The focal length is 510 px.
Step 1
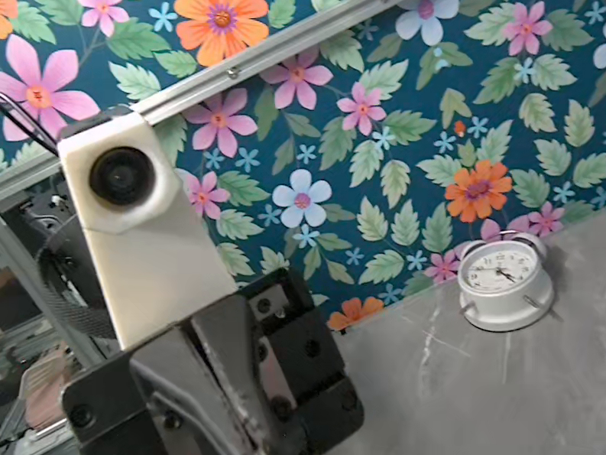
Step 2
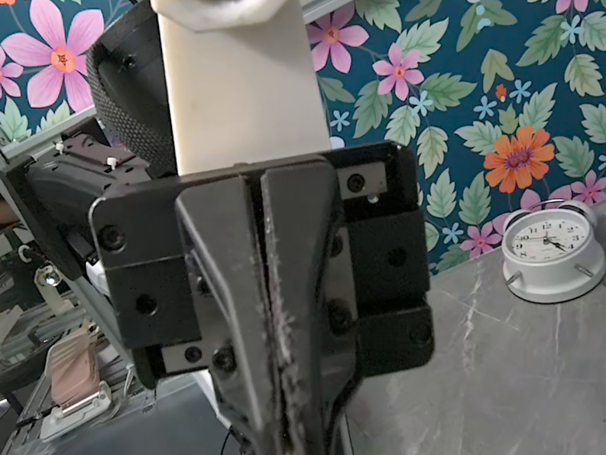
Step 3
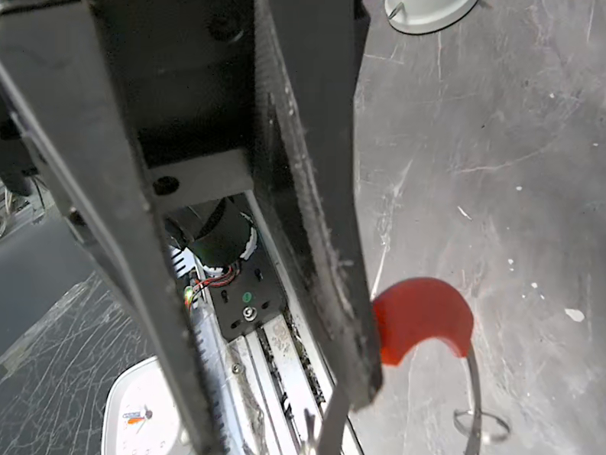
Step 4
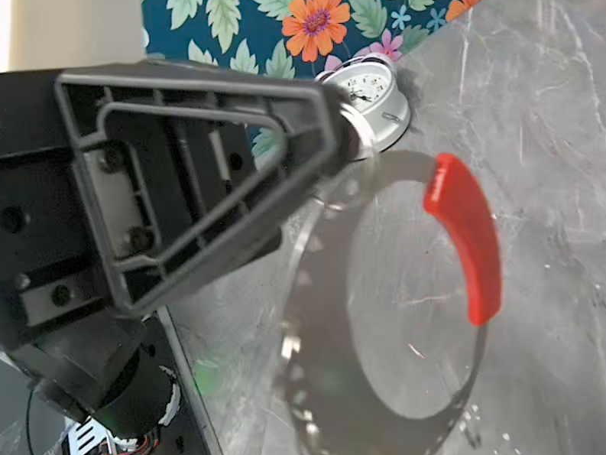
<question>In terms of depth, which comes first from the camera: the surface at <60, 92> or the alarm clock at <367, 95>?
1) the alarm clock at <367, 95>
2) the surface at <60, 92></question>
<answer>2</answer>
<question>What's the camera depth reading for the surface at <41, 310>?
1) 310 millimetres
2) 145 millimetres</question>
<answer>2</answer>
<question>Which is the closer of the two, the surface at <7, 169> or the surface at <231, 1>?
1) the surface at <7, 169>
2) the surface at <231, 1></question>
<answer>1</answer>
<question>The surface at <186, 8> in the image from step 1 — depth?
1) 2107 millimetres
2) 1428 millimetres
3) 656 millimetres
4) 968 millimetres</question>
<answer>3</answer>
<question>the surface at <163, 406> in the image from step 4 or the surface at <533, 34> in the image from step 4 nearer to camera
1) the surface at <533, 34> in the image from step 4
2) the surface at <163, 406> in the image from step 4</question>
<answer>2</answer>
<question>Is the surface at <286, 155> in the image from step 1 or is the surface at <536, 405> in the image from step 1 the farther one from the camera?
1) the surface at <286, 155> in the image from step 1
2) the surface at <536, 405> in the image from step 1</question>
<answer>1</answer>
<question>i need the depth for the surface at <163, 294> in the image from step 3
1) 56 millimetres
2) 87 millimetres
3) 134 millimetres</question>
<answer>2</answer>
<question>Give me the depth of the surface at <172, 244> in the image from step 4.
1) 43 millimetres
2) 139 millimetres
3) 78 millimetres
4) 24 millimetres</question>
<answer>2</answer>
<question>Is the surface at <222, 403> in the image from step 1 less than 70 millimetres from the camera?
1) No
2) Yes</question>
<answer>1</answer>
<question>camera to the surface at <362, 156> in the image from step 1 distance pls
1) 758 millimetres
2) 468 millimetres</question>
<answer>1</answer>
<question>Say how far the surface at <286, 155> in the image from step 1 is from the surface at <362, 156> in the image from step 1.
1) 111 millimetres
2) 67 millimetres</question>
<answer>1</answer>
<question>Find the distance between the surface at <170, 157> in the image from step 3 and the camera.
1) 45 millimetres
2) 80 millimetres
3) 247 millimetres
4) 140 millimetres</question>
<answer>4</answer>
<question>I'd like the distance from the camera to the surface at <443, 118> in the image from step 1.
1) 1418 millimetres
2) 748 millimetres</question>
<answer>2</answer>
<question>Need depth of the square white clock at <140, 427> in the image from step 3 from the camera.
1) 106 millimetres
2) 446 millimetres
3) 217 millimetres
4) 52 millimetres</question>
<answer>2</answer>
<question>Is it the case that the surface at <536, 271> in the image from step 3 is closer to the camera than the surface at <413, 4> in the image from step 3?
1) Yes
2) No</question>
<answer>1</answer>
